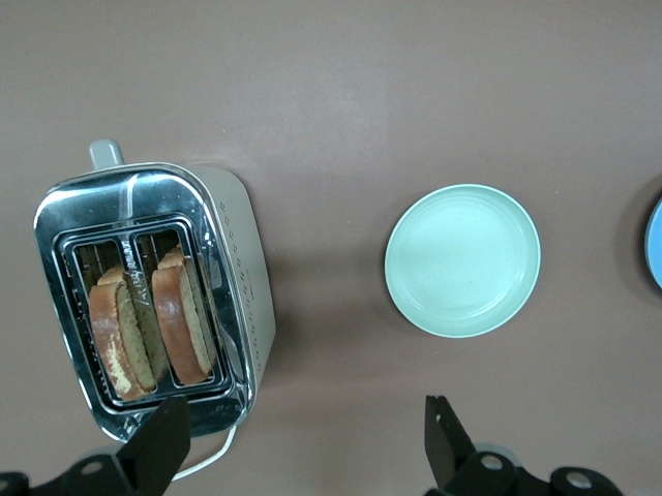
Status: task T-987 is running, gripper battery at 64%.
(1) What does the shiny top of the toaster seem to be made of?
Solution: It seems to be made of polished metal.
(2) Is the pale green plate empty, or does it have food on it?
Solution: The pale green plate is empty.
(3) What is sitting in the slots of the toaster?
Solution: Slices of bread are in the toaster's slots.
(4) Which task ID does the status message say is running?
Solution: T-987
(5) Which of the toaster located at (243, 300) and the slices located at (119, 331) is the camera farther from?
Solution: The toaster.
